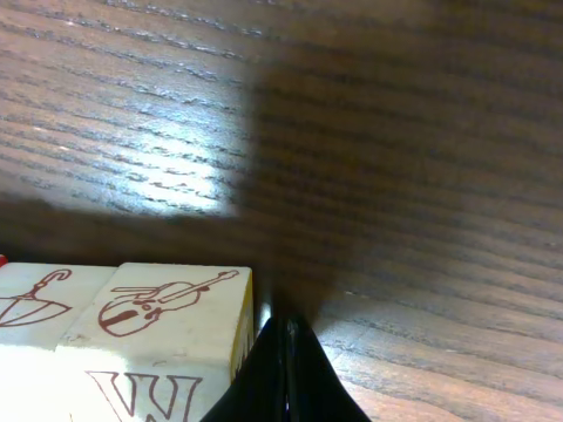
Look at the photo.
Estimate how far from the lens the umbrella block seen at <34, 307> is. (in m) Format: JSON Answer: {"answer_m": 0.080}
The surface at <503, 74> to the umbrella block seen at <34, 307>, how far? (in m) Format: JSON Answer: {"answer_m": 0.105}
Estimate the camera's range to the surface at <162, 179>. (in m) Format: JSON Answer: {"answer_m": 0.084}
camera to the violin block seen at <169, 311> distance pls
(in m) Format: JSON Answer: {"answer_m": 0.078}
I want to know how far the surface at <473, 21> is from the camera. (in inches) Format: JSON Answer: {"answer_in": 2.6}
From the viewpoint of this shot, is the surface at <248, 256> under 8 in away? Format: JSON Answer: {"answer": true}
